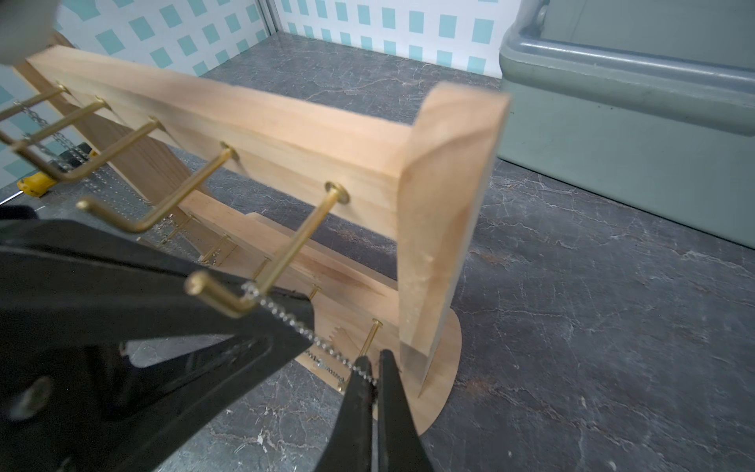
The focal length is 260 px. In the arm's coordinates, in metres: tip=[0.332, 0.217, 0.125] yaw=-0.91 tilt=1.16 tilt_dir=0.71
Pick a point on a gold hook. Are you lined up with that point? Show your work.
Gold hook: pixel (150, 218)
Going straight down, the gripper lands at: (392, 419)
Gap right in the picture ≈ -0.048 m
Gap up in the picture ≈ 0.021 m
Picture right, in the arm's axes = (cos(yaw), sin(yaw)) = (cos(-0.91), sin(-0.91)) = (0.614, -0.790)
Picture up, in the arm's axes = (-sin(yaw), cos(yaw)) = (0.790, 0.614)
Move = gap right * picture right + gap up * picture up = -0.048 * (0.614, -0.790) + 0.021 * (0.790, 0.614) = (-0.013, 0.051) m
Target = tip + move = (0.332, 0.217) + (-0.013, 0.051) = (0.319, 0.268) m
Distance to move = sqrt((-0.013)^2 + 0.051^2) = 0.053 m
Lined up (within 0.02 m)? 0.053 >= 0.02, so no
